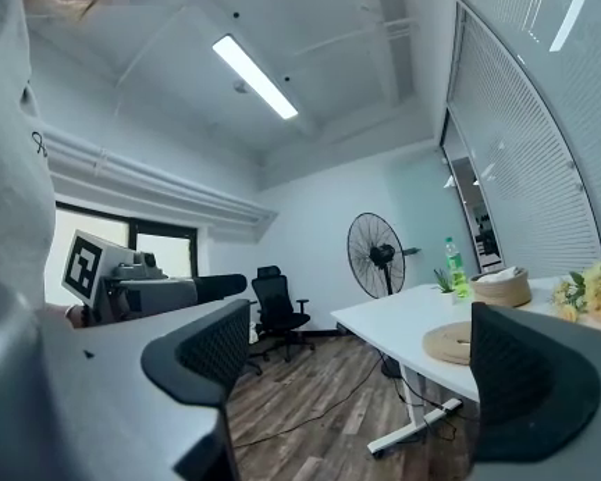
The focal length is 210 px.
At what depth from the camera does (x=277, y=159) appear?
369.3cm

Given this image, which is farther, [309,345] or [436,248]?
[309,345]

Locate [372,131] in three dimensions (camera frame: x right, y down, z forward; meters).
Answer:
(1.058, -1.677, 2.815)

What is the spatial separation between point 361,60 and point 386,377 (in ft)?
11.671

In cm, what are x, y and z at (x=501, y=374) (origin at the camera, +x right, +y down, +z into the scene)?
(6.6, 5.3, 4.9)

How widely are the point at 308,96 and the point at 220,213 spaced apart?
2.148m

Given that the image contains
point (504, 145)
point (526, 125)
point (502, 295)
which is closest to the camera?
point (502, 295)

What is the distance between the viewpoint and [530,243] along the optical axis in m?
0.814

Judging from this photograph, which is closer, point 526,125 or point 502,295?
point 502,295

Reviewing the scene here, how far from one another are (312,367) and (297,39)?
3614 millimetres

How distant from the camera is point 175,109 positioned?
250.9 cm

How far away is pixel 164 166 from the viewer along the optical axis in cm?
238.0

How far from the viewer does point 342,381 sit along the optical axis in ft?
5.654

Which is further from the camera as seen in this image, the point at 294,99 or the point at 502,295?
the point at 294,99

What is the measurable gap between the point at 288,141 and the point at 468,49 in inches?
124.76

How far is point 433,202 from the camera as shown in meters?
2.307

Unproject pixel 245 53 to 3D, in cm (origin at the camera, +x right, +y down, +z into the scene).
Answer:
(-57.9, -157.9, 143.4)

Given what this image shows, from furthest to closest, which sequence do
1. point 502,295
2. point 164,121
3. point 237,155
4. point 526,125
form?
point 237,155 → point 164,121 → point 526,125 → point 502,295

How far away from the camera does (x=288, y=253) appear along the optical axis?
11.019 ft

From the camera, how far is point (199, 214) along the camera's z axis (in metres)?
2.824

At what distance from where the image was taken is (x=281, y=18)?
1.516m

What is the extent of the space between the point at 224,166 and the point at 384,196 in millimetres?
2496

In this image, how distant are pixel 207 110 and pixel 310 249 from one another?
2.529 metres
